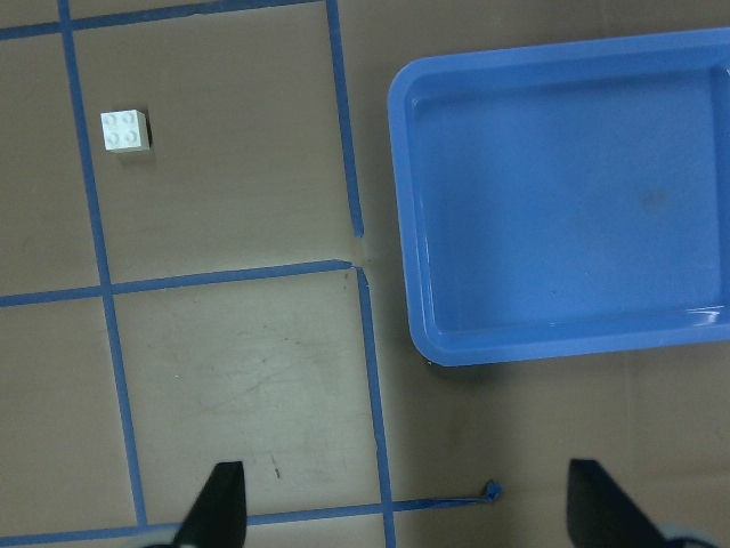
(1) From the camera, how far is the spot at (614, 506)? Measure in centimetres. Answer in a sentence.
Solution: I'd say 11.9 centimetres.
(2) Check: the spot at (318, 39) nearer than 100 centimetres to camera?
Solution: yep
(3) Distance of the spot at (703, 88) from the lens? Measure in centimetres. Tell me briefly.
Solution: Depth: 47.3 centimetres.
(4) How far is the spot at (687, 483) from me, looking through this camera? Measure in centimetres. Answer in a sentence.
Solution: The depth is 50.6 centimetres.
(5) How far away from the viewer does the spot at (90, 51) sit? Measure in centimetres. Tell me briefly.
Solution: Close to 47.6 centimetres.
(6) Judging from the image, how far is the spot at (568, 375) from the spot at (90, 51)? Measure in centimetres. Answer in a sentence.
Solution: I'd say 53.0 centimetres.
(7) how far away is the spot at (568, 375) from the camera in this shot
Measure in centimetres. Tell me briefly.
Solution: Close to 49.8 centimetres.
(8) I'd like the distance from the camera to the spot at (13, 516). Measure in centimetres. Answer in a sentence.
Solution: The spot at (13, 516) sits about 51.7 centimetres away.
